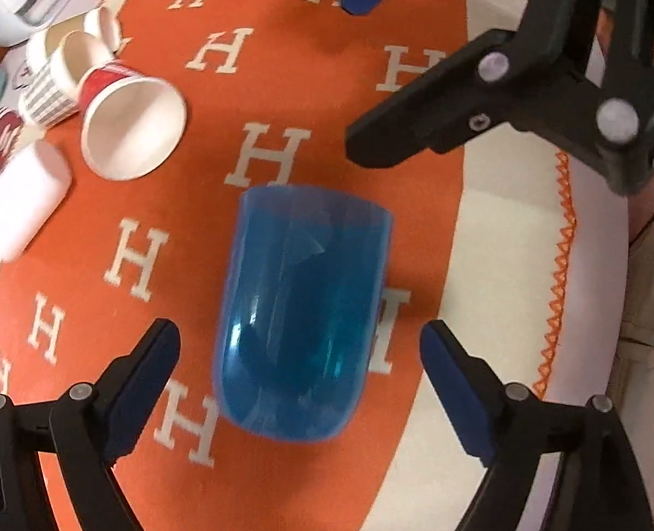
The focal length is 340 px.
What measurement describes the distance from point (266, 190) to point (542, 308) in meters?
0.169

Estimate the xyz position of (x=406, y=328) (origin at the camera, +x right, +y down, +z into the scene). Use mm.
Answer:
(44, 35, 178)

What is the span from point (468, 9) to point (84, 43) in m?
0.344

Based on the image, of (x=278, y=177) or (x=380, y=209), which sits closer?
(x=380, y=209)

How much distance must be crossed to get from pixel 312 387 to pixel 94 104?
7.48 inches

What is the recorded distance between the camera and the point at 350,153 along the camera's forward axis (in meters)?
0.090

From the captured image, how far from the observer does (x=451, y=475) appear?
0.161m

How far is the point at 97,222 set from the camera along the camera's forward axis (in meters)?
0.208

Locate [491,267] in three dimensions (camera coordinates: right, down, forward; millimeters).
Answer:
(95, 3, 177)

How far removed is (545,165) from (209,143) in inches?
9.04

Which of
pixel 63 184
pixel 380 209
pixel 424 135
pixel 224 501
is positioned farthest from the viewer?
pixel 63 184

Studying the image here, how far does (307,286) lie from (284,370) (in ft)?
0.105

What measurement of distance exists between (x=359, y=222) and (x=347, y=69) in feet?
0.477

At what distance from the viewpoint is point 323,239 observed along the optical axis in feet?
0.397

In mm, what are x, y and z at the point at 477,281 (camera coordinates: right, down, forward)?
(86, 11, 177)

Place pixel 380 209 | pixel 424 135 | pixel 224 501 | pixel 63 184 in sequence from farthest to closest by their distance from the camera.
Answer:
pixel 63 184
pixel 224 501
pixel 380 209
pixel 424 135

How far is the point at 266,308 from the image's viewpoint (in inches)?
4.70

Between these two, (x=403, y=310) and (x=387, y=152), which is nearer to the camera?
(x=387, y=152)

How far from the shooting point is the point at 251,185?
0.199m

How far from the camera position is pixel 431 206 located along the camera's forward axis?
186mm

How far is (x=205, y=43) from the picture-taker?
0.734 ft

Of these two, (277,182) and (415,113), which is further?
(277,182)

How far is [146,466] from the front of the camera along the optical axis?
0.177 m
